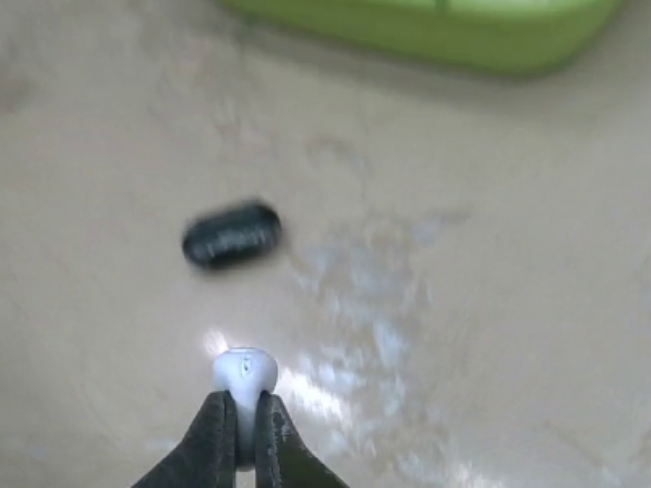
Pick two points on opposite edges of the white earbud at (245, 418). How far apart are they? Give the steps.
Actual size ≈ 2.7 cm
Edges: (245, 348), (245, 467)
Size in pixels = 467 - 348 = 119 px
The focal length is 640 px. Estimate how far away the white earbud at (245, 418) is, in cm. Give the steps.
Depth = focal length * actual size / size in pixels = 640 * 2.7 / 119 = 14.5 cm
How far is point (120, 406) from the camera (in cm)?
40.8
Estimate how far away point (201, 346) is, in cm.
40.8
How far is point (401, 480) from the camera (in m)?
0.341
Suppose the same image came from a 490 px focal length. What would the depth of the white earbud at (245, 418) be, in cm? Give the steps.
Depth = focal length * actual size / size in pixels = 490 * 2.7 / 119 = 11.1 cm
